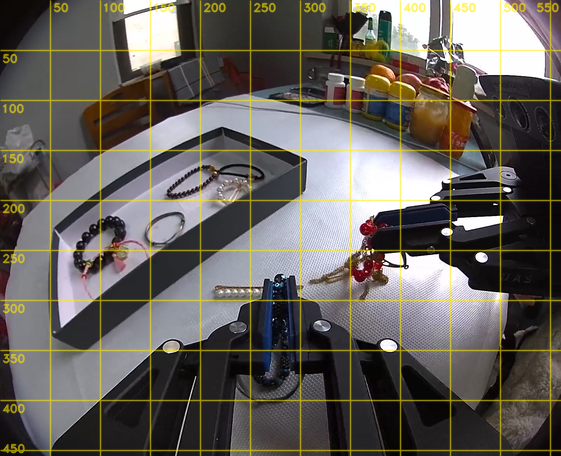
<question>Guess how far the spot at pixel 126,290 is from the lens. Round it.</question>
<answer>13 cm</answer>
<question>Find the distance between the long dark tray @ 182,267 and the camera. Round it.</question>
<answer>17 cm</answer>
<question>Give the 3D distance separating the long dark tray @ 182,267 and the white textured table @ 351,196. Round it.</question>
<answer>19 cm</answer>
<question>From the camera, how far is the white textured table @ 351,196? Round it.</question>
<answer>24 cm</answer>
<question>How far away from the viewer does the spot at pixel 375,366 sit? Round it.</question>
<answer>6 cm</answer>
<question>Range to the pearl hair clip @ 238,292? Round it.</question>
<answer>16 cm</answer>
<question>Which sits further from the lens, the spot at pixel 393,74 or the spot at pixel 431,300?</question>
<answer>the spot at pixel 393,74</answer>
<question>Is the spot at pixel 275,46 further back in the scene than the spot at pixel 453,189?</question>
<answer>yes</answer>
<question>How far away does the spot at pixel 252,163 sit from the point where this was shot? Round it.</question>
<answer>28 cm</answer>
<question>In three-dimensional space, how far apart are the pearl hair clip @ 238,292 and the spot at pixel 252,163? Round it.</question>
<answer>19 cm</answer>
